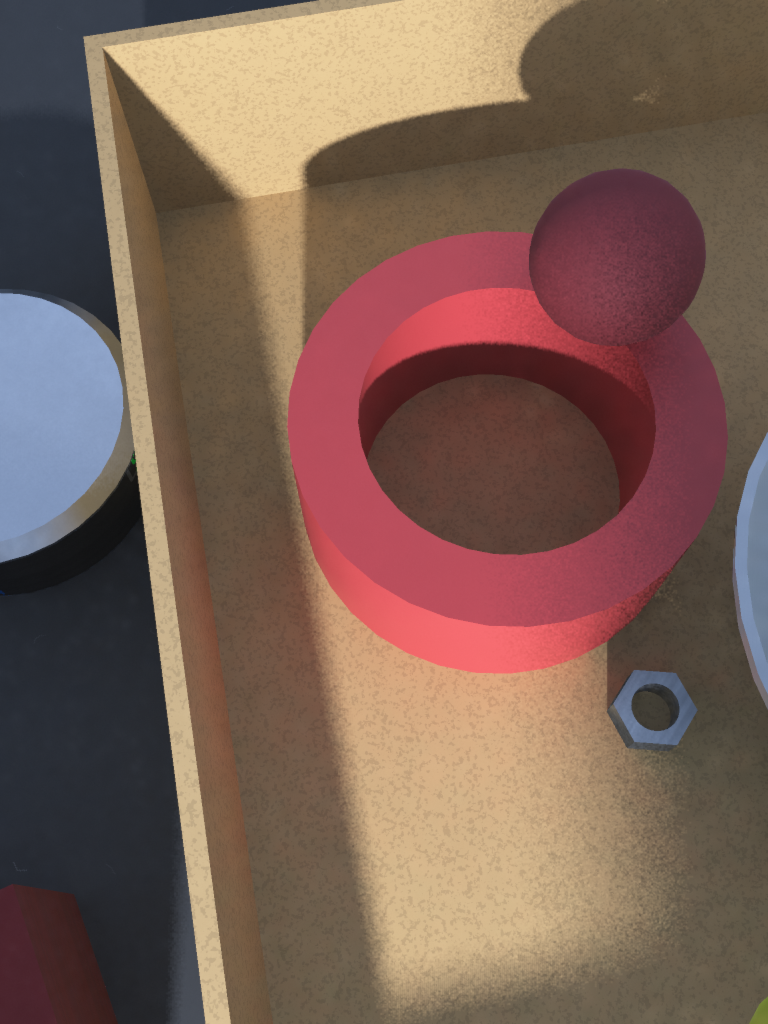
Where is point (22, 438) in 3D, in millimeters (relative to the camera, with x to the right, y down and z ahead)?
(-98, -20, 298)

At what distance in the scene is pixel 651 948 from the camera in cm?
27.9

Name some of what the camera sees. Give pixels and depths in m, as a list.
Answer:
- ball [617, 257]: 0.253 m

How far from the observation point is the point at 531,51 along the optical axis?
32.8 centimetres

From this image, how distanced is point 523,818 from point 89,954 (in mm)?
116

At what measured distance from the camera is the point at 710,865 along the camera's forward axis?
11.27 inches

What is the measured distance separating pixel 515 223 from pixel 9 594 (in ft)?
0.644

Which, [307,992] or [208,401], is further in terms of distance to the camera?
[208,401]

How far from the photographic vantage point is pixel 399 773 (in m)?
0.296

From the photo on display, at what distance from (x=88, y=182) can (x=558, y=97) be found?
15.8cm

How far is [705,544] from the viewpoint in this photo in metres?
0.319

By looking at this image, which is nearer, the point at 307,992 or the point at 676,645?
the point at 307,992

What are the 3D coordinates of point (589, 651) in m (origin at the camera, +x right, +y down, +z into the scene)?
(0.057, 0.039, 0.308)

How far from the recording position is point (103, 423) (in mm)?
299

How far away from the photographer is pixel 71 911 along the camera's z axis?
0.913ft

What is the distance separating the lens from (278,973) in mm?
278

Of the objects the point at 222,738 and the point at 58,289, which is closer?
the point at 222,738

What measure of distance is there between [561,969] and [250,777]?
94 mm
